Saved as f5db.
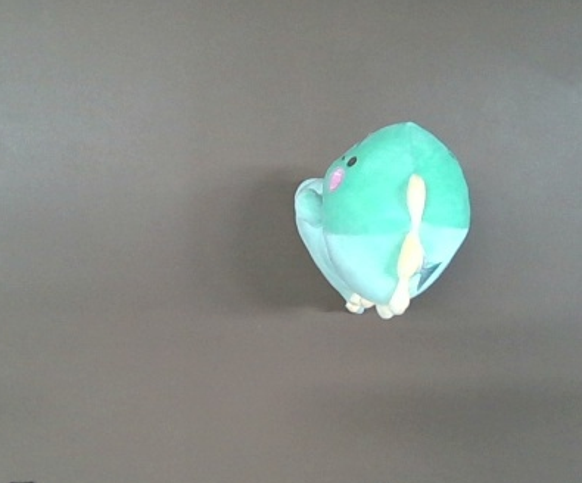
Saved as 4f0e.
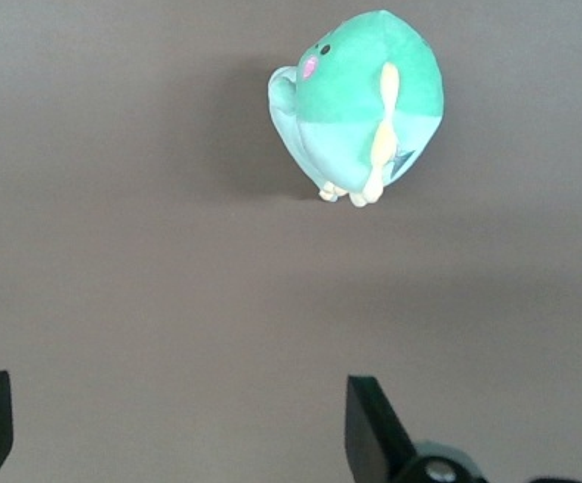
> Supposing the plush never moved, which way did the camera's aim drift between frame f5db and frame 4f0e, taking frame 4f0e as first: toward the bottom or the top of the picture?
the top
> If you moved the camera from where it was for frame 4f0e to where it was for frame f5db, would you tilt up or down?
up
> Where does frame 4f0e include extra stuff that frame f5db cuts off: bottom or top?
bottom
